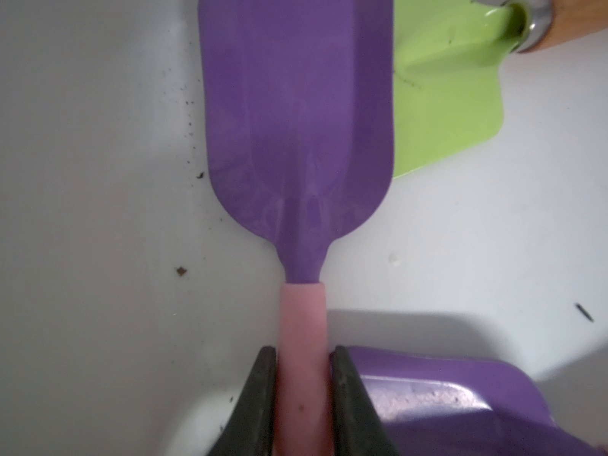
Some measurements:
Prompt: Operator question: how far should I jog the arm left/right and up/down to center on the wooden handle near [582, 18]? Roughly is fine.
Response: 10 cm right and 11 cm up

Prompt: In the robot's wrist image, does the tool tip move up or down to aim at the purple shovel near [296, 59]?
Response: up

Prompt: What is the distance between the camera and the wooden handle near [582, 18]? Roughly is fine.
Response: 9 cm

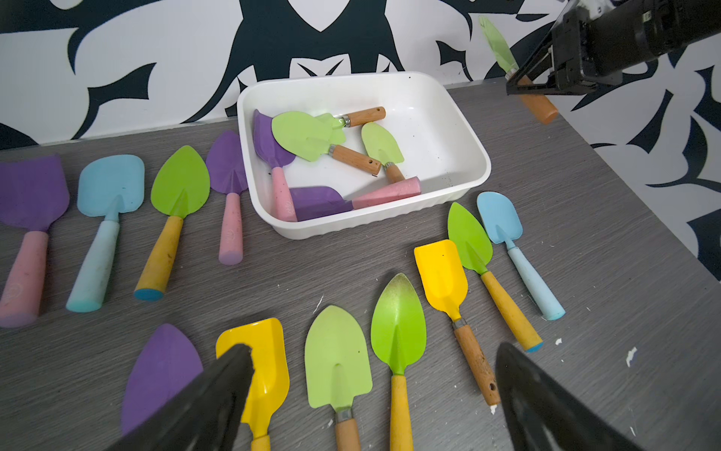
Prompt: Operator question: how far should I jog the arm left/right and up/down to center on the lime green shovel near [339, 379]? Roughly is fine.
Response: 3 cm left and 19 cm down

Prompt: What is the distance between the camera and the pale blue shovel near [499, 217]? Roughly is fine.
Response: 43 cm

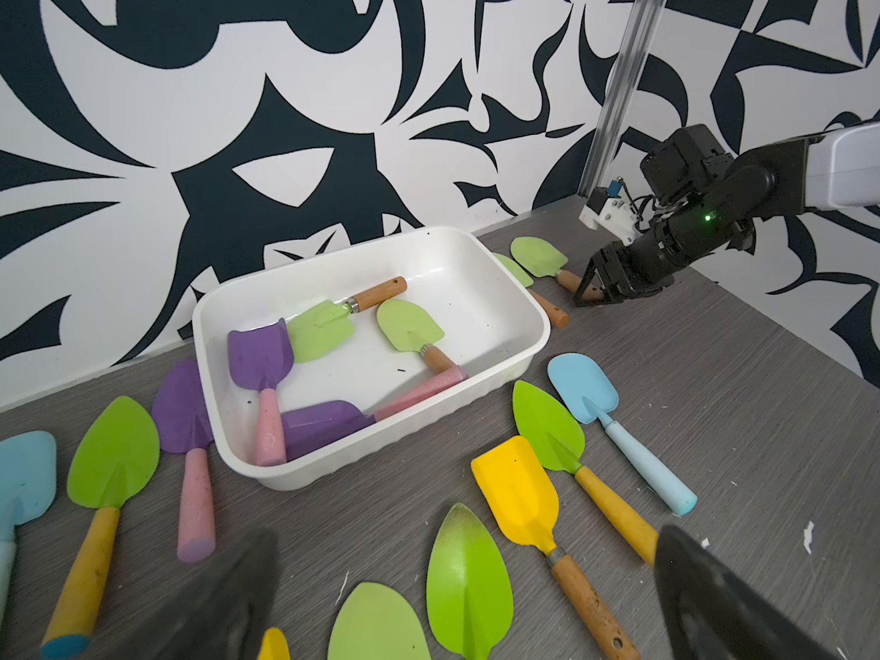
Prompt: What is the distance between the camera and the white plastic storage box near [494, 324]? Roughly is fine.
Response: 52 cm

